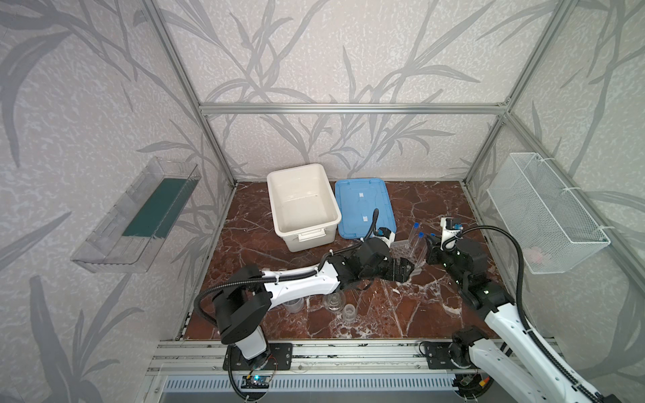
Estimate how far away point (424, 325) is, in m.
0.81
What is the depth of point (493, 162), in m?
1.10
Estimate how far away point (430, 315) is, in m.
0.83
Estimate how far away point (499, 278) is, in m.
0.92
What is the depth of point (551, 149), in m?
0.80
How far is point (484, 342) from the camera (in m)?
0.64
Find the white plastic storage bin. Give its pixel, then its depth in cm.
(305, 211), 111.4 cm
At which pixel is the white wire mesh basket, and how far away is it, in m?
(551, 227), 0.645 m
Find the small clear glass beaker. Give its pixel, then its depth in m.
(349, 316), 0.824 m
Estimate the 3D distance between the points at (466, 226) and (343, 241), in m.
0.54
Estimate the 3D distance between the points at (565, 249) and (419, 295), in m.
0.44
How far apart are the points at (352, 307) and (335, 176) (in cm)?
67.3
